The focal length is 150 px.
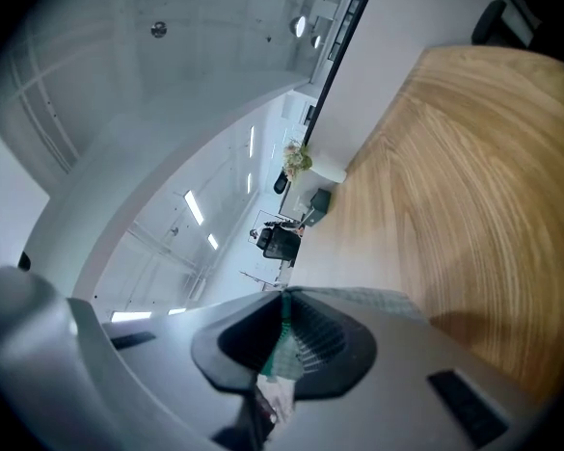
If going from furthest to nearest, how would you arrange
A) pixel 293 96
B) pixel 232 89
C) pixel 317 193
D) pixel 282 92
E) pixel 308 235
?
pixel 293 96 → pixel 282 92 → pixel 232 89 → pixel 308 235 → pixel 317 193

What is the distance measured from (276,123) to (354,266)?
5331 millimetres

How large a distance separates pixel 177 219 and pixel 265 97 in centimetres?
341.5

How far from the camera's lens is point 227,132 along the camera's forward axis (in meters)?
3.372

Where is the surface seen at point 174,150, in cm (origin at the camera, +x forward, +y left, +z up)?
(109.1, 101.8, 68.9)

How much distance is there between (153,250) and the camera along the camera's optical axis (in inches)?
105.72

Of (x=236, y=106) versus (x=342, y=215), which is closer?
(x=342, y=215)

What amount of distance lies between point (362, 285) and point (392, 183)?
0.799ft

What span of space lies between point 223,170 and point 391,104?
456.1cm

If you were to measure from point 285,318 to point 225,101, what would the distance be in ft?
8.480

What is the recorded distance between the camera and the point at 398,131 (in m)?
0.291

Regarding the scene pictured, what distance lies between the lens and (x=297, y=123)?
4083 mm

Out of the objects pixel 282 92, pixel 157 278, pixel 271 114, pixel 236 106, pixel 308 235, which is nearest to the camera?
pixel 308 235

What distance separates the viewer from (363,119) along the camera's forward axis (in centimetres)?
44.5

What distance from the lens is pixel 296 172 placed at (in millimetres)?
614

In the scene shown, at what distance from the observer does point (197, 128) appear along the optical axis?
1279 mm

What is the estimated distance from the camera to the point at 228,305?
0.081 meters

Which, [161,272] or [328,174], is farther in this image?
[161,272]

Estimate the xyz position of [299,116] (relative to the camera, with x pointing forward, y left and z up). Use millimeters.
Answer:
(3901, -530, 3467)

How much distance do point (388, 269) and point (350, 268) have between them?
125 mm

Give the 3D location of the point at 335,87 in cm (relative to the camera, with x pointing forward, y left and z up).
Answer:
(38.4, -19.1, 50.5)

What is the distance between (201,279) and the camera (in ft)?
15.439
